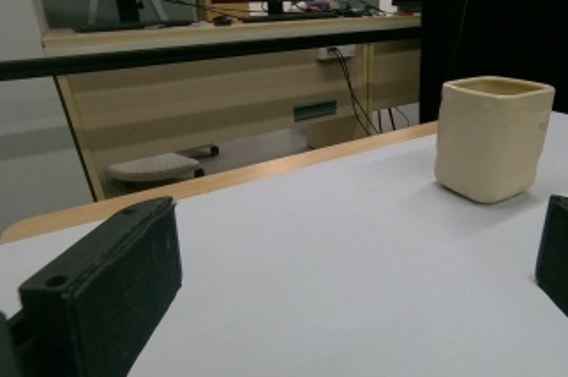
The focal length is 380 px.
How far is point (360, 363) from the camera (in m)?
0.216
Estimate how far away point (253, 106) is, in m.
1.496
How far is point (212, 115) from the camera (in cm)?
143.4
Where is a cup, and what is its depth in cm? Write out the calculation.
Position in the image: (496, 108)
Edge pixels: (438, 132), (543, 147)
Apparent size = sqrt((543 - 438)^2 + (147 - 132)^2) = 106 px
Real size ≈ 9.8 cm
Distance = focal length * real size / apparent size = 380 * 9.8 / 106 = 35.1 cm
